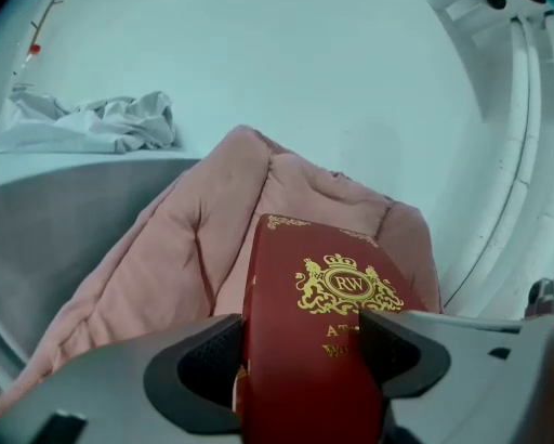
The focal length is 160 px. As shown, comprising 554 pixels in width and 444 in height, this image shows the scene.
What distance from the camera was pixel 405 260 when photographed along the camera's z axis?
331mm

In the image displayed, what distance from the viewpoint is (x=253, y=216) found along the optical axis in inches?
16.16

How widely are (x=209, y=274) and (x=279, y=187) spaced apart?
258mm

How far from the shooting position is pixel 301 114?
0.486 m

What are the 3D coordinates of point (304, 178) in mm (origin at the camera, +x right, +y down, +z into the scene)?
(70, -114, 410)

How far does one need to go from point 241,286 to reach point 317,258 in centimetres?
26.0

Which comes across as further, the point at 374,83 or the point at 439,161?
the point at 439,161

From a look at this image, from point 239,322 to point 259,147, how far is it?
0.417m

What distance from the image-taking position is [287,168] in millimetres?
414

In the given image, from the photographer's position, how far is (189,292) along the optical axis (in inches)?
9.34

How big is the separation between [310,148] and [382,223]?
33.9 cm

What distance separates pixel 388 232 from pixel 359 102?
18.29 inches

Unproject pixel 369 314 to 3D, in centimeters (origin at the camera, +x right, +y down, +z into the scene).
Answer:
(5.8, 6.0, 8.5)

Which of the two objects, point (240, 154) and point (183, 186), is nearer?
point (183, 186)

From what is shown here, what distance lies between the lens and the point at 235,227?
0.356 m

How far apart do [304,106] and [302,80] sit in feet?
0.314

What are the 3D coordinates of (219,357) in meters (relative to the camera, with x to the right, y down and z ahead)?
(-0.033, 0.070, 0.069)

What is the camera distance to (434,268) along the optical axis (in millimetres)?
294

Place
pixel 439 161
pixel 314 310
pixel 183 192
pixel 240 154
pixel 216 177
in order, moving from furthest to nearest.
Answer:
1. pixel 439 161
2. pixel 240 154
3. pixel 216 177
4. pixel 183 192
5. pixel 314 310

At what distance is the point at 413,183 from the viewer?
0.534 m

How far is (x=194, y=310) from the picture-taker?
241 mm

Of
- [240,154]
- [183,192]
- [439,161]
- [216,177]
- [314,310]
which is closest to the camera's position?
[314,310]

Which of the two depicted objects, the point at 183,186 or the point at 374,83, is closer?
the point at 183,186
